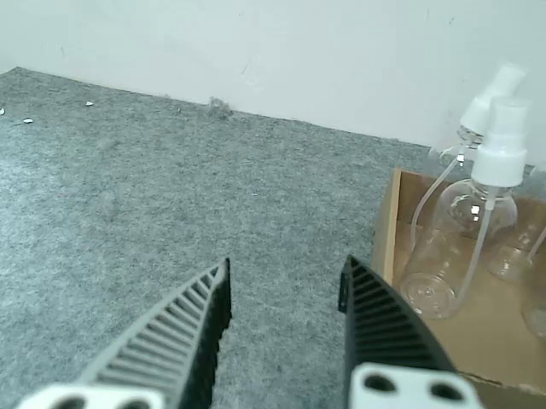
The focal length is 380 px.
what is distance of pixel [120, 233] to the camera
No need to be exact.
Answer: Depth: 34 cm.
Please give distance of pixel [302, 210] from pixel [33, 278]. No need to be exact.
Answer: Around 23 cm.
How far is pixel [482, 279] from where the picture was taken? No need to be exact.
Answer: Depth: 32 cm.
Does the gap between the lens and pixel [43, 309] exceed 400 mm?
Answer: No
